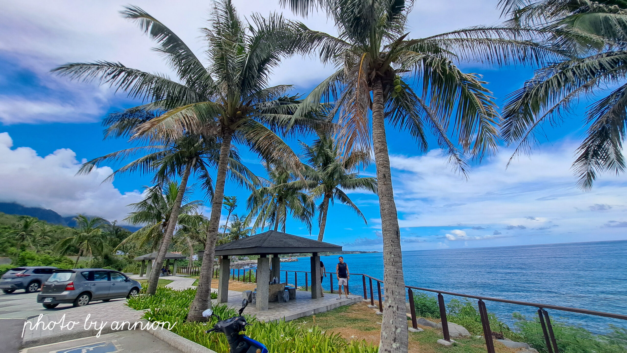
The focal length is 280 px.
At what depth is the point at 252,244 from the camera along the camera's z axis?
32.3 ft

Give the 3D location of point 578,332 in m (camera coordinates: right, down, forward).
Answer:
(7.71, 4.54, 8.09)

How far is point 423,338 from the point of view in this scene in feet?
22.4

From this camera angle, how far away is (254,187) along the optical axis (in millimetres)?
13367

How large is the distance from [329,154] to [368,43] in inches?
474

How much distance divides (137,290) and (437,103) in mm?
14620

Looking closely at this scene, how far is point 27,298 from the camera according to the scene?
1350 centimetres

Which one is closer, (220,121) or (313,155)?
(220,121)

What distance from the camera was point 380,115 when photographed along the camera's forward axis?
19.0 feet

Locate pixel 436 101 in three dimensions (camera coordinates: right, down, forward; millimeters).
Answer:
(2818, -1725, 6363)

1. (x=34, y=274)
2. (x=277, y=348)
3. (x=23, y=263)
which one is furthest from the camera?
(x=23, y=263)

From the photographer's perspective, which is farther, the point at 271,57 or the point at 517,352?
the point at 271,57

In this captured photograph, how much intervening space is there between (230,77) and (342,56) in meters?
3.35

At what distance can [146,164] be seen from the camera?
13.6 m

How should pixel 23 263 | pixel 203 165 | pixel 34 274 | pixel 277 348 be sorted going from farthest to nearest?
pixel 23 263
pixel 34 274
pixel 203 165
pixel 277 348

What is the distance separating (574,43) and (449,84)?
12.4 feet

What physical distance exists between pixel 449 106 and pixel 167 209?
20769 millimetres

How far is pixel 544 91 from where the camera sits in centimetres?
798

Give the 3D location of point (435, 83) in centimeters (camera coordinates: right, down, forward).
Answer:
(271, -206, 616)

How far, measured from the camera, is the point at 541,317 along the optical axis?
16.1 feet

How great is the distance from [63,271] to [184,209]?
12.1 m

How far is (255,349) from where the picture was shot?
144 inches

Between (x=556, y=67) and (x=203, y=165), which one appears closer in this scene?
(x=556, y=67)
